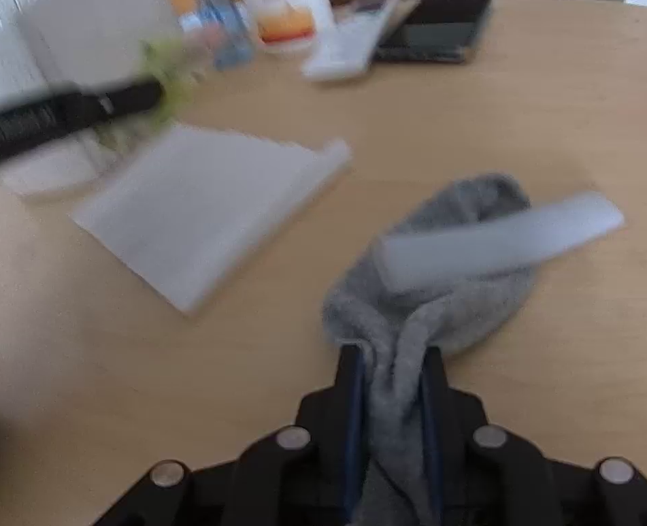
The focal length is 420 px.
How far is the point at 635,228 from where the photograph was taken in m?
0.145

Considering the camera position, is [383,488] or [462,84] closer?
[383,488]

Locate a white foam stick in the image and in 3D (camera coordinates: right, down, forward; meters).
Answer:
(498, 237), at (0.066, -0.009, 0.148)

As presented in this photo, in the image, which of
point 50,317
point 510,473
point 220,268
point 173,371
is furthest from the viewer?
point 50,317

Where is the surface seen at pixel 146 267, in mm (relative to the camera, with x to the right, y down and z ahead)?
(-97, 3, 213)

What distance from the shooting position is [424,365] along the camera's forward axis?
10.4cm

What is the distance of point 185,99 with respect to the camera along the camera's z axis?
0.207 metres

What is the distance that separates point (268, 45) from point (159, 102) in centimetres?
20.9

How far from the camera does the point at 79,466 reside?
0.147 metres

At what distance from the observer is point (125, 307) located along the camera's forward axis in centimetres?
19.9

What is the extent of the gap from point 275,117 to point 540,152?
0.178 m

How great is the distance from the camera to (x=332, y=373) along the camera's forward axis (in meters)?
0.146

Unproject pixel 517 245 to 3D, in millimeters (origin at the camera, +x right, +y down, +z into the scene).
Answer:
(73, -7, 147)

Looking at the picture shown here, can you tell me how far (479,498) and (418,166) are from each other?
173mm

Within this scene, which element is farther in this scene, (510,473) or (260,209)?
(260,209)

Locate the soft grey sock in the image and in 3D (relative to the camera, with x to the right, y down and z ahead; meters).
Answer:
[423,333], at (0.030, 0.022, 0.124)

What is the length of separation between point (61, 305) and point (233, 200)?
0.417ft

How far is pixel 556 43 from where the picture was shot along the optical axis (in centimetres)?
27.0

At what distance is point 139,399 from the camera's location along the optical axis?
16.1 centimetres
